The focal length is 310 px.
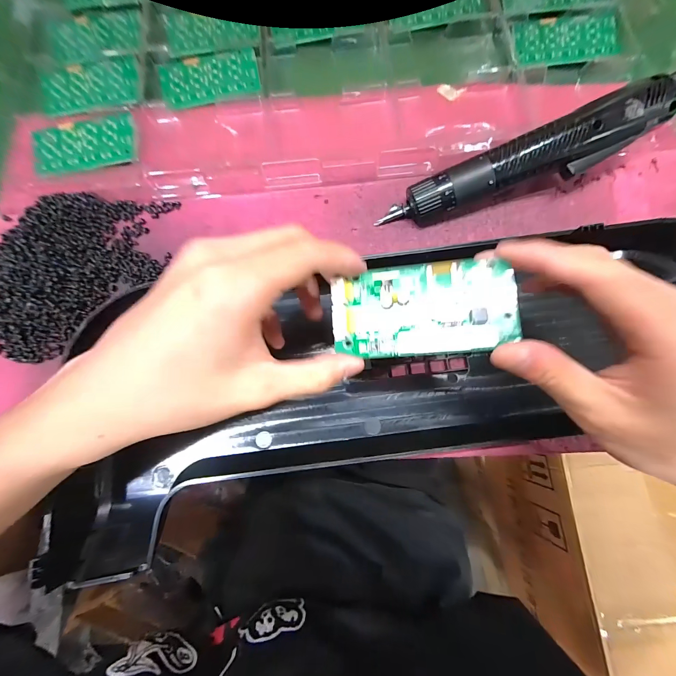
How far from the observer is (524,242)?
0.511ft

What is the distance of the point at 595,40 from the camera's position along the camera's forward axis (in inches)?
11.78

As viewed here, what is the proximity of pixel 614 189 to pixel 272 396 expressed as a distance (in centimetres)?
33.8

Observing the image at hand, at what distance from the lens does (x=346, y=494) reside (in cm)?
40.3

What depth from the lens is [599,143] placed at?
23.5cm

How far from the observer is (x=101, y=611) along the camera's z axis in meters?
0.767

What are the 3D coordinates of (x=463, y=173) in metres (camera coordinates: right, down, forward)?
(0.097, -0.128, 0.243)

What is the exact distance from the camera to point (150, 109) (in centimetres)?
28.8

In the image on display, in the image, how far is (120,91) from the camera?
0.297 metres

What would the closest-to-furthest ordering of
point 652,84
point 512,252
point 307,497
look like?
point 512,252 < point 652,84 < point 307,497

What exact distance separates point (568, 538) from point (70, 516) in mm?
593

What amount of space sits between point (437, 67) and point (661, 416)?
0.347 meters

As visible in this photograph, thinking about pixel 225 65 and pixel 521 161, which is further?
pixel 225 65

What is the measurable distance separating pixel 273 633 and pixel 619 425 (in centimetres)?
28.8

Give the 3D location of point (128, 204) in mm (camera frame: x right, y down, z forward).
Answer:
(-185, -118, 276)

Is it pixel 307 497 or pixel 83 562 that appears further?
pixel 307 497

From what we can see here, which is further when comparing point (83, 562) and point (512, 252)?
point (83, 562)

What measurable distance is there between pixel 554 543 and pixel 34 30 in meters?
0.904

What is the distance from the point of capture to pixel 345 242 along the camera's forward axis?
0.268m

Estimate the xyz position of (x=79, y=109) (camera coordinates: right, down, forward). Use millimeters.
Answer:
(-244, -215, 294)

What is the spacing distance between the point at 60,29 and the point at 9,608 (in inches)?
55.42

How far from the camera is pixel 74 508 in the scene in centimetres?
20.5

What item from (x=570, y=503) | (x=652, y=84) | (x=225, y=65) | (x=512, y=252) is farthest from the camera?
(x=570, y=503)
